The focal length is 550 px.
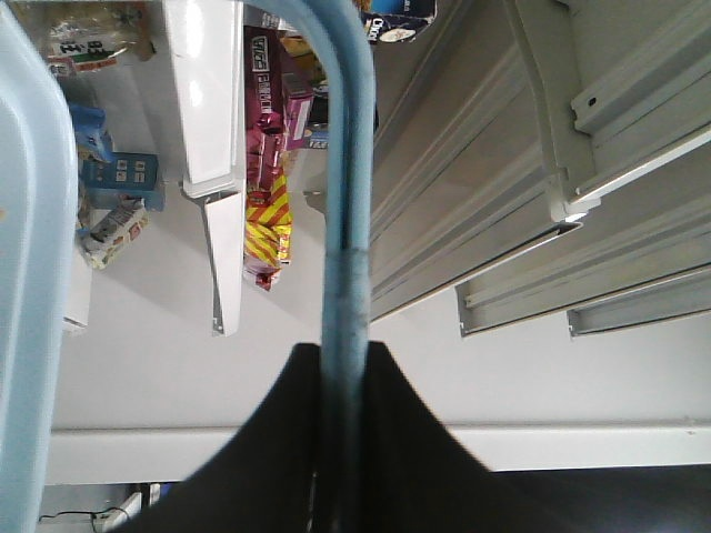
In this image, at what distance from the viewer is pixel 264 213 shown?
64.8 centimetres

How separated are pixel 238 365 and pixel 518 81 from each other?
40.79 inches

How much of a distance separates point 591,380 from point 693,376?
340 millimetres

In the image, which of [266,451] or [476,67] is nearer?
[266,451]

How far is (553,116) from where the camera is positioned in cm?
46.5

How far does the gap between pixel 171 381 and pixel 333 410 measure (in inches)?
52.32

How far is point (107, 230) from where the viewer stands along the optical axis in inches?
44.59

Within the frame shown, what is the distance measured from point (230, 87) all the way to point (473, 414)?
1309 mm

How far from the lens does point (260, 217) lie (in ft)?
2.125

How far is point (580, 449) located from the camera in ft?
4.801

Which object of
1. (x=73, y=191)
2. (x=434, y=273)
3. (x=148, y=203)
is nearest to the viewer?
(x=73, y=191)

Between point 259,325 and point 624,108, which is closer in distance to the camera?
point 624,108

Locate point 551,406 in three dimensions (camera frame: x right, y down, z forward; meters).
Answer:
(0.564, 0.445, 1.466)

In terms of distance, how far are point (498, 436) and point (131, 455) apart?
909 millimetres

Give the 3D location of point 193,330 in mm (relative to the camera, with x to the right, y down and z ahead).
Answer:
(-372, 223, 1366)

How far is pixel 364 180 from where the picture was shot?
108 mm

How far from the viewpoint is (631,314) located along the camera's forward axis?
1182 millimetres

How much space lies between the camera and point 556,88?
472 millimetres

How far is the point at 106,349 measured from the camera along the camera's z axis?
131.6 centimetres

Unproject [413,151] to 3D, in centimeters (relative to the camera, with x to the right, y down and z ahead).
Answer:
(11.4, -14.4, 86.4)

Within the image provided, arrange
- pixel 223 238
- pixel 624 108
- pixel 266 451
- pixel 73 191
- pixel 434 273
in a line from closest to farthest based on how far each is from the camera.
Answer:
pixel 266 451
pixel 73 191
pixel 624 108
pixel 223 238
pixel 434 273

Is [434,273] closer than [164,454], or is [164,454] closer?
[434,273]

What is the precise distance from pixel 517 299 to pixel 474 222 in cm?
53.9
